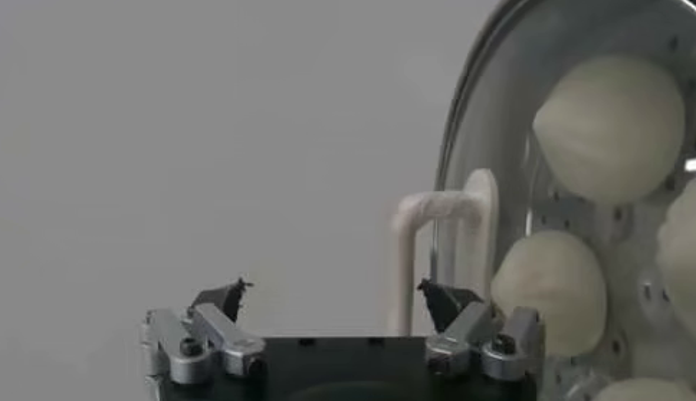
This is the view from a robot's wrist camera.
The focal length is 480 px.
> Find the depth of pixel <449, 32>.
62.2 cm, roughly.
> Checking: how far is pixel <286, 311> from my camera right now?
Somewhere near 54.4 cm.
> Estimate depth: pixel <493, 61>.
The camera is 29.7 cm from pixel <493, 61>.
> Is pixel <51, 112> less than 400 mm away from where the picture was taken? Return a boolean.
False
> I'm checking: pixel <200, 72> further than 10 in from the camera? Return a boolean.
True
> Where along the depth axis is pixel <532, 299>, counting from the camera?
It's 30.0 cm away.
